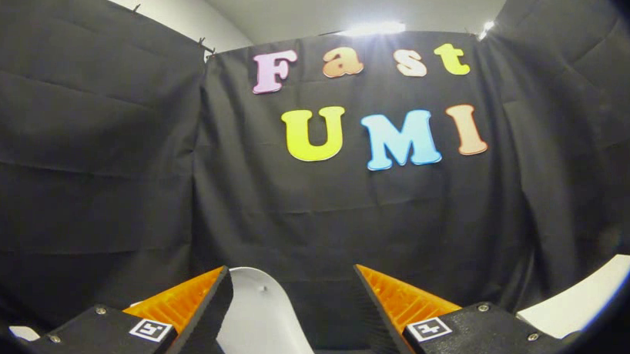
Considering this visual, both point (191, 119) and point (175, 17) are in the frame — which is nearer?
point (191, 119)

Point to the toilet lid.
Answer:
[260,327]

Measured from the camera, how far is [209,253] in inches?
42.96

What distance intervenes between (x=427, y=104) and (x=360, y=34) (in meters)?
0.818

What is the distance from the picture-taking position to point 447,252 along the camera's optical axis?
3.126 ft

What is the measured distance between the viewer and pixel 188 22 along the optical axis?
2.085 meters

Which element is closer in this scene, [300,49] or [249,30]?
[300,49]

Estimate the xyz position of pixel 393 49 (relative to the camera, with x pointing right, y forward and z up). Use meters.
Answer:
(0.530, 1.388, 0.935)

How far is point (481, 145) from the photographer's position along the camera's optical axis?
1.068 m

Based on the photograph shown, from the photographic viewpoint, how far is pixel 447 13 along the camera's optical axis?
2.372 meters

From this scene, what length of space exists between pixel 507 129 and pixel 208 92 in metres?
1.792

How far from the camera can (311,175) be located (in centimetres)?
118.4

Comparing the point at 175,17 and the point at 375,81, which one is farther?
the point at 175,17

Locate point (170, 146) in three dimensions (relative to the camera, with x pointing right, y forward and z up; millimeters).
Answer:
(-755, 1162, 176)

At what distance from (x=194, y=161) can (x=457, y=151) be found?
4.479 feet

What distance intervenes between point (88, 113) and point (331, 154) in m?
1.190

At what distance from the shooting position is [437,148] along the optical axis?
1107 millimetres

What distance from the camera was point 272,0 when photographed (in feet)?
8.554
